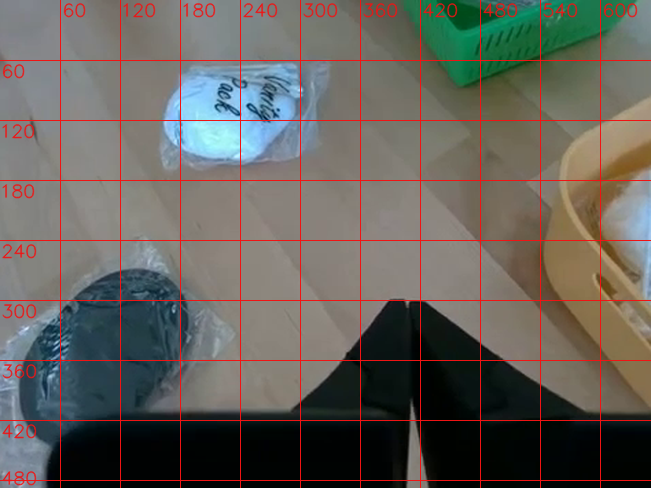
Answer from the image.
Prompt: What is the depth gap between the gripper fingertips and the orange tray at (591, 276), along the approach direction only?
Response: The orange tray at (591, 276): 73 millimeters.

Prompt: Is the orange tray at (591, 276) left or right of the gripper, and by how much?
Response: 82 millimeters to the right, roughly.

